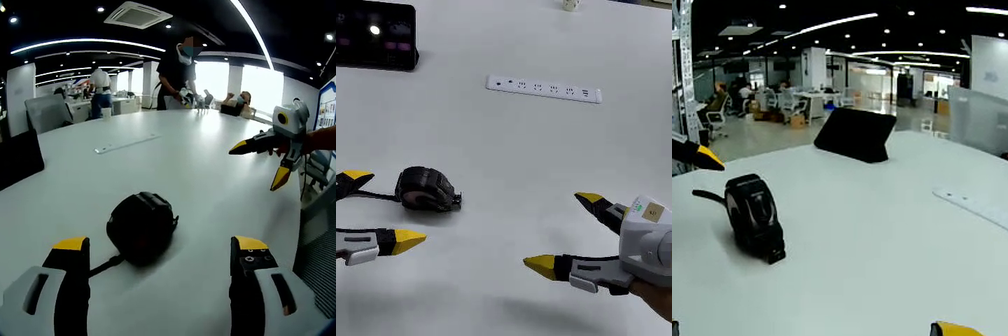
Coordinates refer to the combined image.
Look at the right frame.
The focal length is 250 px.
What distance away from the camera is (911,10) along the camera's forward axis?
12.436 feet

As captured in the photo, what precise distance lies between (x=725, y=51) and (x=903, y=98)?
13.528 ft

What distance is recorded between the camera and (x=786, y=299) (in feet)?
0.735

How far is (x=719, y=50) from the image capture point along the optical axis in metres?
4.807

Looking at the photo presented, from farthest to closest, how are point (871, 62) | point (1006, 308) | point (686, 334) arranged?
point (871, 62), point (1006, 308), point (686, 334)

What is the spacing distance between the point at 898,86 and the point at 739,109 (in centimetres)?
355.2

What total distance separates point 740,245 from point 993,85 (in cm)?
418.1

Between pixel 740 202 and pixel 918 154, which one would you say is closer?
pixel 740 202

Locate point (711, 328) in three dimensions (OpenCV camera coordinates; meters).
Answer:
(-0.120, 0.151, 0.174)

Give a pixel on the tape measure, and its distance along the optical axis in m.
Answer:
(755, 215), 0.274 m

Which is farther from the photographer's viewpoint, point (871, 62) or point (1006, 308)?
point (871, 62)

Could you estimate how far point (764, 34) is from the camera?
4971 mm

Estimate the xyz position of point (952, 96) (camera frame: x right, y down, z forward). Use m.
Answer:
(0.569, -0.371, 1.118)

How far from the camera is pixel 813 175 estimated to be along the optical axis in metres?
0.568

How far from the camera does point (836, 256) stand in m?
0.297

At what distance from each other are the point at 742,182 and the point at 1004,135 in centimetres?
118.9

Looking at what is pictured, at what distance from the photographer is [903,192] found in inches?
19.42

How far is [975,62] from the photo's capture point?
336.9 cm
